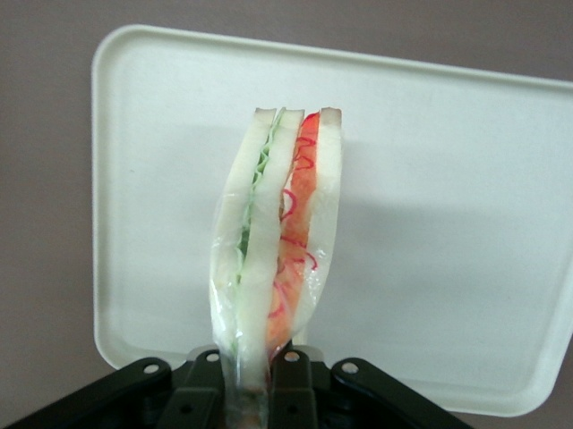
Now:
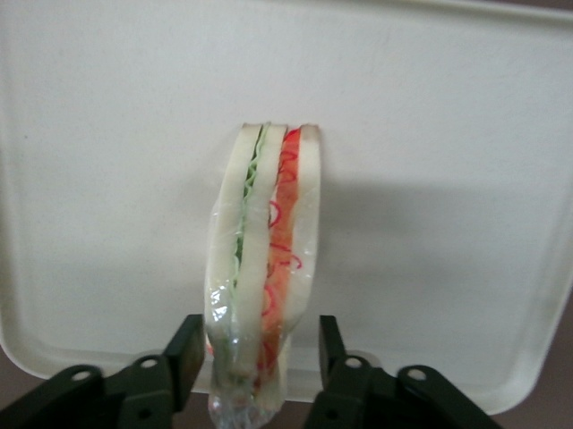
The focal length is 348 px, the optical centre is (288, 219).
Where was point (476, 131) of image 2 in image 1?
[501, 172]
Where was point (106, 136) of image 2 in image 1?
[198, 170]
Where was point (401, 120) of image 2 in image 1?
[440, 162]
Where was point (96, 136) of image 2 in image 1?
[190, 170]
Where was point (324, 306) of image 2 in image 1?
[370, 315]
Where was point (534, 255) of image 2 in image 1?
[551, 275]
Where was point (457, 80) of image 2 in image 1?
[486, 132]
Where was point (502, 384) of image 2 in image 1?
[524, 389]
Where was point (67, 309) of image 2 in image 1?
[150, 314]
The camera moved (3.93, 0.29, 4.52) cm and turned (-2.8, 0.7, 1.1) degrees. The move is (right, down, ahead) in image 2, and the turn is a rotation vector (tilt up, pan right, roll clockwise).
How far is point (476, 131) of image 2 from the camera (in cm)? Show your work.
In image 1: (501, 172)
Lens distortion: small
Without the rotation = (501, 172) rotated by (2.8, -0.7, -1.1) degrees = (496, 151)
Shift in x = 496 - 476 = 20 px
Pixels from centre = 496 - 288 = 208 px
Depth = (focal length * move right - pixels from centre * move ahead) / shift = (348 * 3.93 - 208 * 4.52) / 20 = (1367.64 - 940.16) / 20 = 427.48 / 20 = 21.4 cm
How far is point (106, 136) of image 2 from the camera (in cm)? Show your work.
In image 1: (198, 170)
Lens distortion: small
Without the rotation = (198, 170) rotated by (2.8, -0.7, -1.1) degrees = (192, 154)
Shift in x = 192 - 106 = 86 px
Pixels from centre = 192 - 288 = -96 px
Depth = (focal length * move right - pixels from centre * move ahead) / shift = (348 * 3.93 - (-96) * 4.52) / 86 = (1367.64 - (-433.92)) / 86 = 1801.56 / 86 = 20.9 cm
